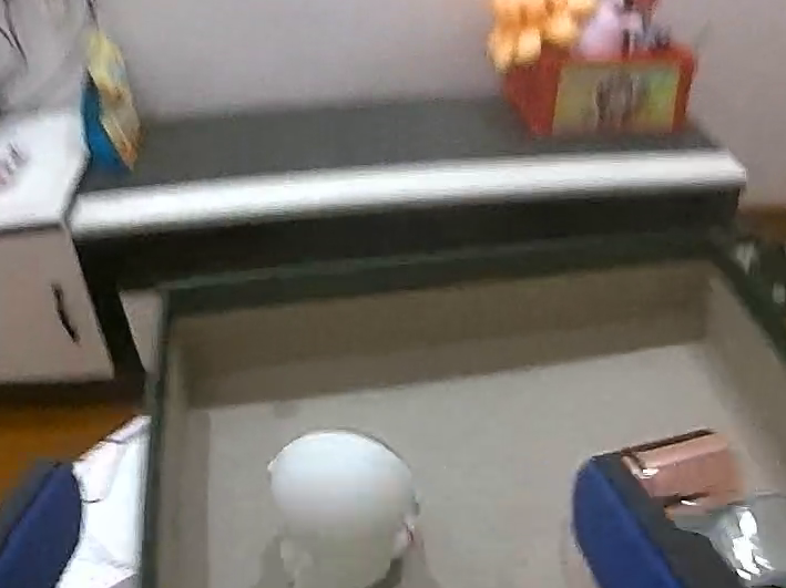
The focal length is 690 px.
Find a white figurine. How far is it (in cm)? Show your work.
Location: (346, 495)
Edges: (282, 527), (416, 505)
Size in pixels = √((416 - 282)² + (527 - 505)²) = 136 px
True size ≈ 4.3 cm
Depth = focal length · true size / size in pixels = 690 · 4.3 / 136 = 21.8 cm
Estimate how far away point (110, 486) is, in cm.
27.6
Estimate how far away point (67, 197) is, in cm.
99.4
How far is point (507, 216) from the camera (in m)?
1.038
